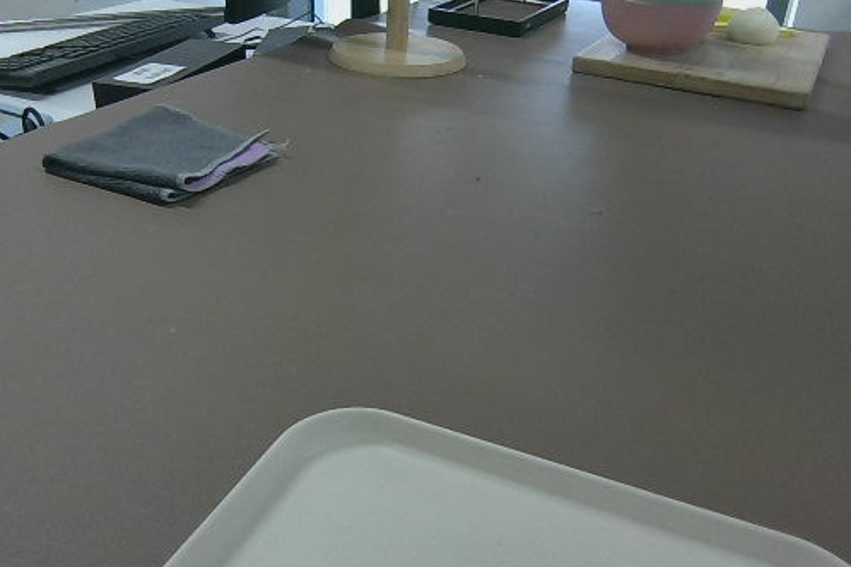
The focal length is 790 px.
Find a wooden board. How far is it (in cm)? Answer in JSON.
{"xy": [771, 74], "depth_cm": 82.5}
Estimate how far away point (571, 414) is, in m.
0.35
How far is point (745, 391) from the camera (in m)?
0.37
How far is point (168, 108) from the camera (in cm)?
63.9
